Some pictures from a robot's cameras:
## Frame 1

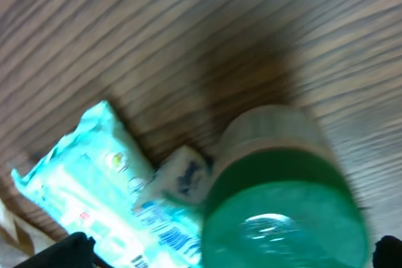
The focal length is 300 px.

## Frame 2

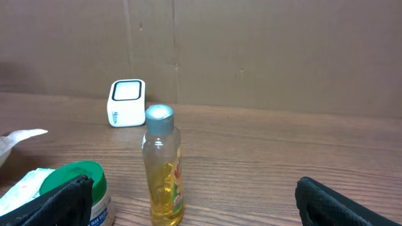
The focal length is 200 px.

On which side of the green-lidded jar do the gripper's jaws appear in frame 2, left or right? Right
